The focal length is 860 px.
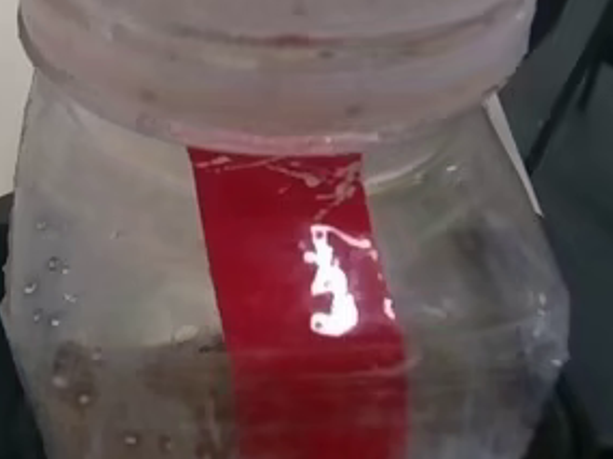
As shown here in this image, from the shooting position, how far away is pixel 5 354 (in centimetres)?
6.4

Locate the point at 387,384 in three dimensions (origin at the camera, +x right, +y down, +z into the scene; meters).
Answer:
(0.005, 0.010, 0.060)

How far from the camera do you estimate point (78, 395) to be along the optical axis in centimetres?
6.0

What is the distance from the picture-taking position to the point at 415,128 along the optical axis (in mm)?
60

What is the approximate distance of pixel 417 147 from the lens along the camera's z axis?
6.2cm

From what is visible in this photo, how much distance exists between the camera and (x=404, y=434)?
6.2cm

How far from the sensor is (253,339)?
57 millimetres

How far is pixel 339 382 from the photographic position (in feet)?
0.193

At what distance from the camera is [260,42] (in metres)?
0.054

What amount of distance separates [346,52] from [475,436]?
0.029m

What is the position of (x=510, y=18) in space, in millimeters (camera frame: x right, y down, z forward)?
(14, -15, 60)

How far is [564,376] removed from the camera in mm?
65

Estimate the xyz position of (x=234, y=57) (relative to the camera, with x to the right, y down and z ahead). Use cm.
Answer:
(-0.5, -1.1, 5.4)

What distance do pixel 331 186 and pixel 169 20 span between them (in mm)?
16
